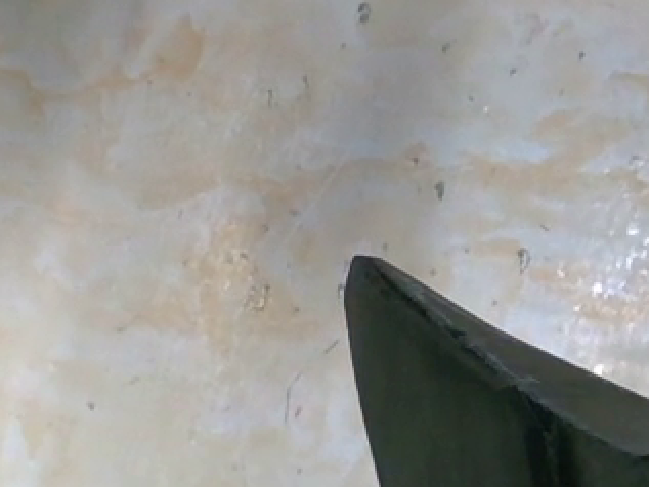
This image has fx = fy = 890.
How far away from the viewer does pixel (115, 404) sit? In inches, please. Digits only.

11.5

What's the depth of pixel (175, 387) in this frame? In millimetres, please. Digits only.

288

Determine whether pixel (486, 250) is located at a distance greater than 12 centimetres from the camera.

yes

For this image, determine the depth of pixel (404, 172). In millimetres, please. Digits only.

270

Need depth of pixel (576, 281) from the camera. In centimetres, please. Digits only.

26.9

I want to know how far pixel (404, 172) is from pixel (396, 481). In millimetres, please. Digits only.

150

